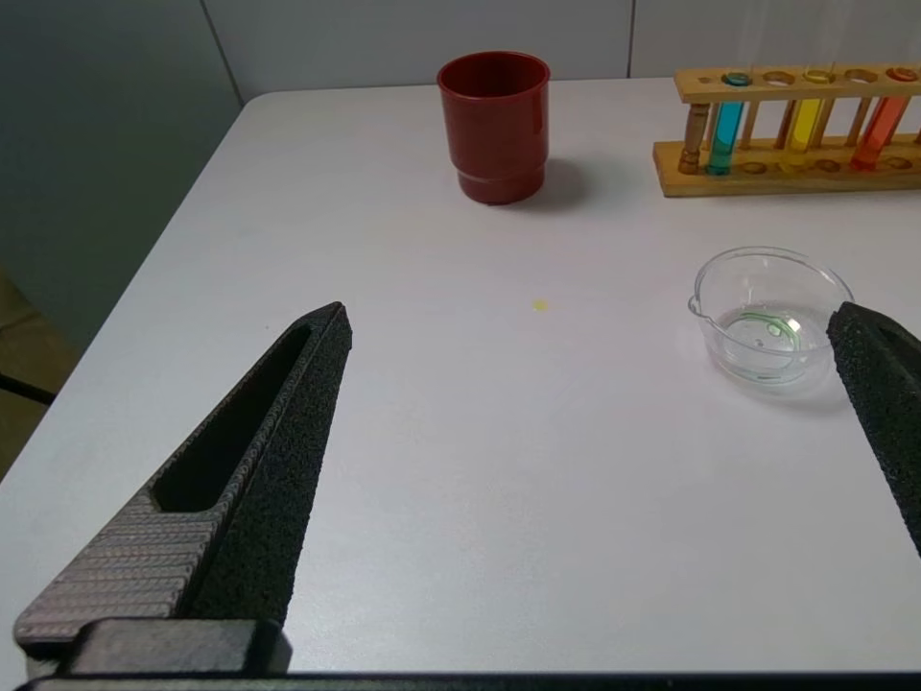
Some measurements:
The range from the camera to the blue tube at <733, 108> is 17.5 inches.
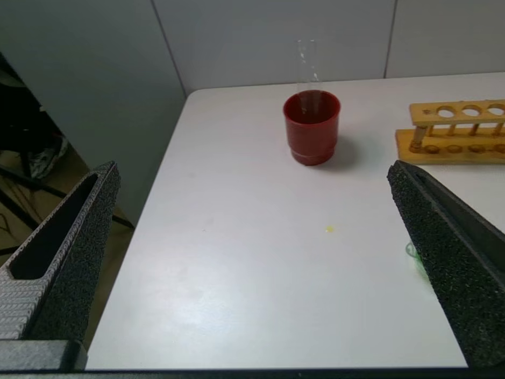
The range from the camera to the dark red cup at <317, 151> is 20.3 inches.
